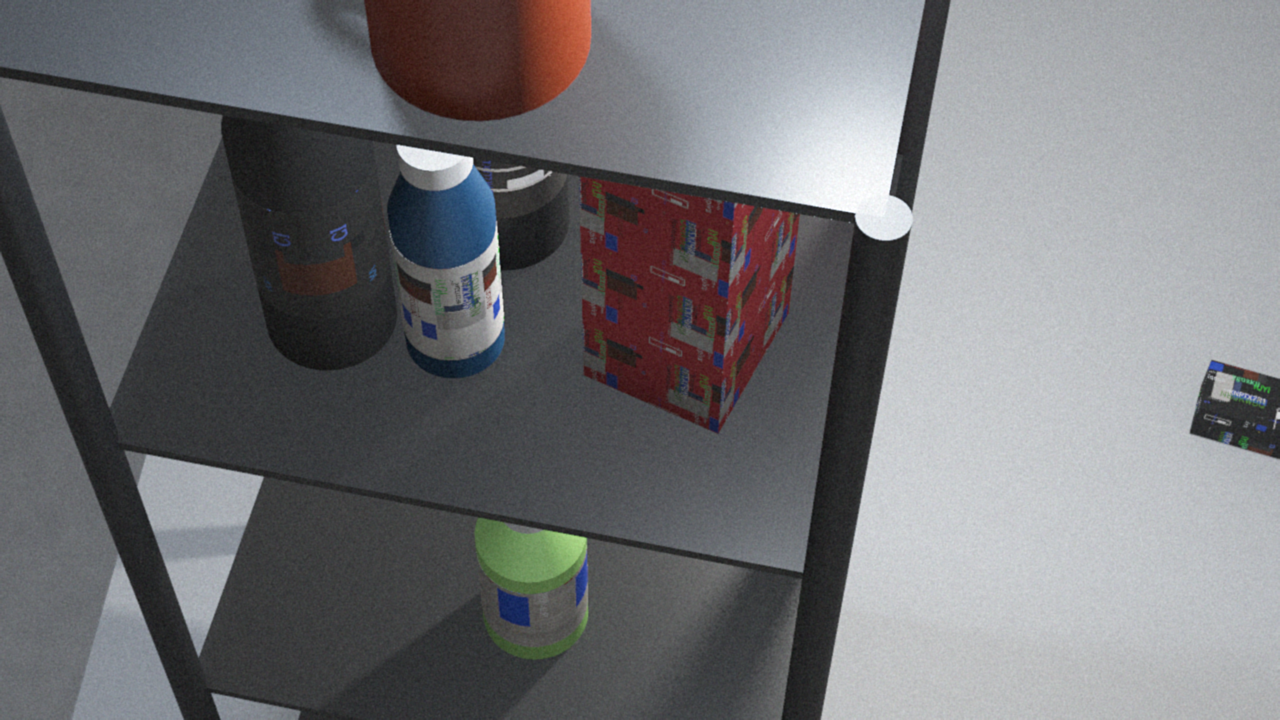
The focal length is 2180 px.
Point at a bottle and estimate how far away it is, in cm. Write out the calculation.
Location: (531, 587)
Edge pixels: (480, 588), (587, 588)
Size in pixels = 587 - 480 = 107 px
True size ≈ 5.6 cm
Depth = focal length · true size / size in pixels = 2180 · 5.6 / 107 = 114.1 cm
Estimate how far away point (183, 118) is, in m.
2.75
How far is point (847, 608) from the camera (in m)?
1.48
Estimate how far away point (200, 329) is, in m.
1.00
